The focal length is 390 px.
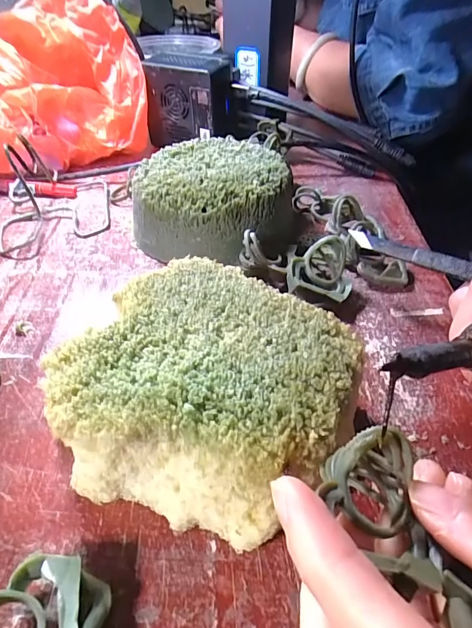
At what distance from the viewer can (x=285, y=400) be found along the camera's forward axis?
0.424 ft

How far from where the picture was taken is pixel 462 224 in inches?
25.46

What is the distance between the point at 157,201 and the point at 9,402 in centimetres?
13.3

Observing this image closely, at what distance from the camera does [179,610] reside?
12.3 cm

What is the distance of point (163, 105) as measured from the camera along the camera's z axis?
1.174 ft

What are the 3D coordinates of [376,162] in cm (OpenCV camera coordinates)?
(11.6, -12.6, 32.6)

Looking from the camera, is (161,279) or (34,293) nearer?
(161,279)

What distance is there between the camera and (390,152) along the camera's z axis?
12.69 inches

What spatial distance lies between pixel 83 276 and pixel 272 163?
14.2 centimetres

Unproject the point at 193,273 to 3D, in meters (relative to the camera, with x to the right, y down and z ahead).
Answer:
(-0.019, -0.018, 0.178)

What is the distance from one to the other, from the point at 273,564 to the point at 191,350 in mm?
77

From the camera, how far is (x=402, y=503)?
11.1cm

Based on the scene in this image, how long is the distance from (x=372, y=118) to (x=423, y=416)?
0.365 metres

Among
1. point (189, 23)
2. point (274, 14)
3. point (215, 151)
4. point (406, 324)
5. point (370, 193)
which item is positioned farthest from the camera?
point (189, 23)

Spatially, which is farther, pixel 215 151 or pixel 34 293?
pixel 215 151

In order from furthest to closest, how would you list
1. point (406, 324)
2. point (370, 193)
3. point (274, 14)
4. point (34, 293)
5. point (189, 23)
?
point (189, 23), point (274, 14), point (370, 193), point (34, 293), point (406, 324)

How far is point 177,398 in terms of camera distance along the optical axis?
131mm

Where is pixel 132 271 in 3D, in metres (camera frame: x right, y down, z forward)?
(-0.067, -0.027, 0.252)

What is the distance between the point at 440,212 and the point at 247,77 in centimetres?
41.7

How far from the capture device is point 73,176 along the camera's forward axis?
0.337m

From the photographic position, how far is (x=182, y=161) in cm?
26.4

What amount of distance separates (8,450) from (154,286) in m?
0.091
